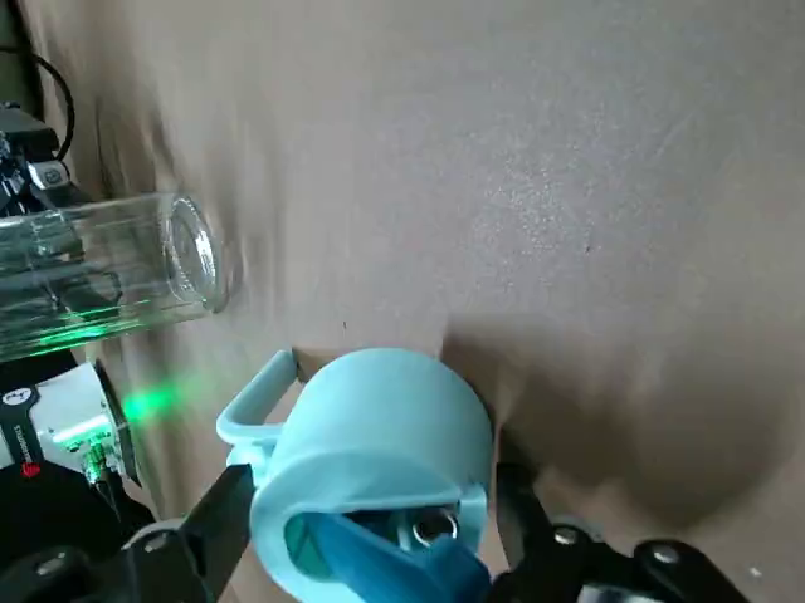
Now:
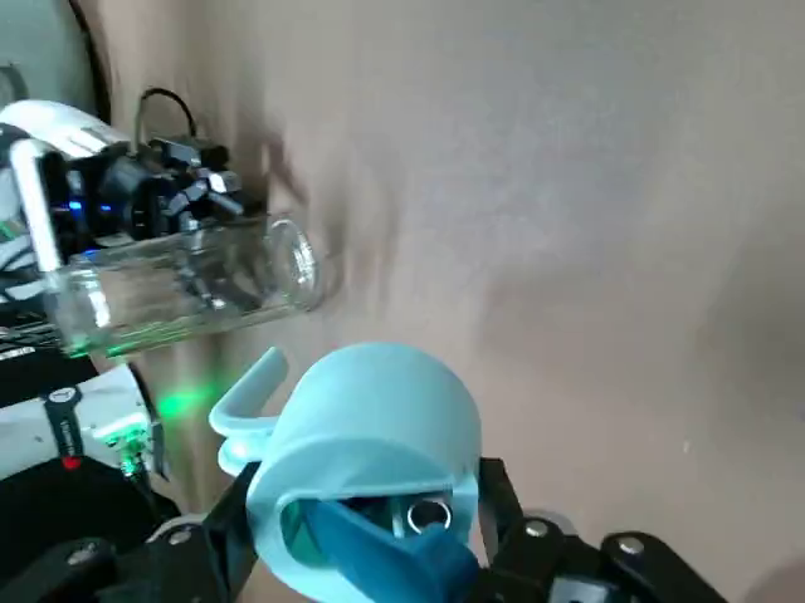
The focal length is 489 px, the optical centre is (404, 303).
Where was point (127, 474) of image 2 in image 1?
[92, 481]
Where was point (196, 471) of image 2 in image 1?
[162, 475]
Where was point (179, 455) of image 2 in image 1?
[146, 459]
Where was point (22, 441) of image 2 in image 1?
out of view
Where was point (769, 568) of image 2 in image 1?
out of view
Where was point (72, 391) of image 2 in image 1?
[27, 392]
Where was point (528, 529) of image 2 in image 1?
on the gripper
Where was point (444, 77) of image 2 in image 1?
out of view
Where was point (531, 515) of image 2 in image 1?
on the gripper
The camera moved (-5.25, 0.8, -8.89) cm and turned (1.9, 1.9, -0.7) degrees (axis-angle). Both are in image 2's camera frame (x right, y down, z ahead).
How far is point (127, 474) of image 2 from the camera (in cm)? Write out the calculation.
In image 1: (92, 481)
Lens distortion: small
Corrected for the turn = (92, 481) rotated by (-1.9, -1.9, 0.7) degrees = (62, 500)
Disparity in x = 62 − 127 = -65 px
Pixels from centre = 62 − 404 = -342 px
Depth = (focal length × move right − pixels from centre × move ahead) ÷ disparity = (489 × (-5.25) − (-342) × (-8.89)) ÷ (-65) = (-2567.25 − 3040.38) ÷ (-65) = -5607.63 ÷ (-65) = 86.3 cm
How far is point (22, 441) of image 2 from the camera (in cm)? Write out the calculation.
In image 1: out of view, so can't triangulate
Depth by eye ≈ 77.8 cm
